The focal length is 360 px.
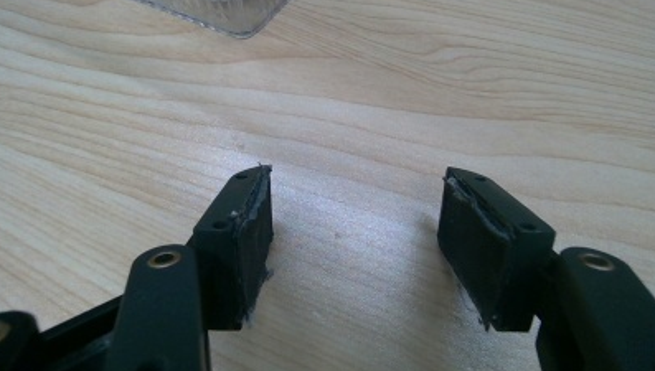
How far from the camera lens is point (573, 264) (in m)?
0.062

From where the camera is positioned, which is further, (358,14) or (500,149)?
(358,14)

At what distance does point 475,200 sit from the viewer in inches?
3.13

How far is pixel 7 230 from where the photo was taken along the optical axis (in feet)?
0.358

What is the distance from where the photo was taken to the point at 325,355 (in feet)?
0.305

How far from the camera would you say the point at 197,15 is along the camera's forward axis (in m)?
0.152

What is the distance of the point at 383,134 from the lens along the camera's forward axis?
0.127 meters

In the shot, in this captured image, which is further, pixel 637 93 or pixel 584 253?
pixel 637 93

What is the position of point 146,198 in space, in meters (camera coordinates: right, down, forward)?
(-0.058, 0.004, 0.114)

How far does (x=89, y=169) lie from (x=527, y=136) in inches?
5.97

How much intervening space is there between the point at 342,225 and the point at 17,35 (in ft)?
0.532

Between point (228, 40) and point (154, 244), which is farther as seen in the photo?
point (228, 40)

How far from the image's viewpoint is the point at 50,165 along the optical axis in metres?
0.120

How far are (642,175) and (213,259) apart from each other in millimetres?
139

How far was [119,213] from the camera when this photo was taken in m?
0.112

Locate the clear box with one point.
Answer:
[213,4]

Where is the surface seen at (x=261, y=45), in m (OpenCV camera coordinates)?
(-0.027, -0.059, 0.149)

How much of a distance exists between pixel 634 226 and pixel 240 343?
0.403ft
